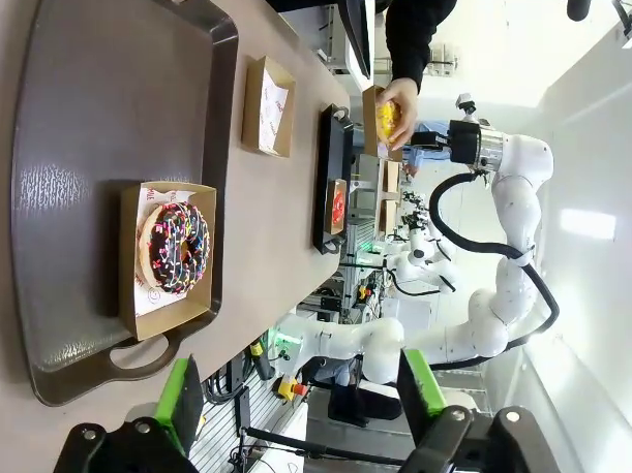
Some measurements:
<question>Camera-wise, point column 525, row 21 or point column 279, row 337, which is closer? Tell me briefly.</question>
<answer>Looks like point column 279, row 337.</answer>
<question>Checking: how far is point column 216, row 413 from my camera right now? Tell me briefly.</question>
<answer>About 80.9 centimetres from the camera.</answer>
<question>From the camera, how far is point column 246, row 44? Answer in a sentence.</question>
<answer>Point column 246, row 44 sits about 50.9 centimetres away.</answer>
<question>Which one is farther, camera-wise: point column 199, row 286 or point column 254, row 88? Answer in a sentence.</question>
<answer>Point column 254, row 88 lies farther out.</answer>
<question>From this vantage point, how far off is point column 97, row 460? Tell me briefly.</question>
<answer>Roughly 7.3 centimetres from the viewpoint.</answer>
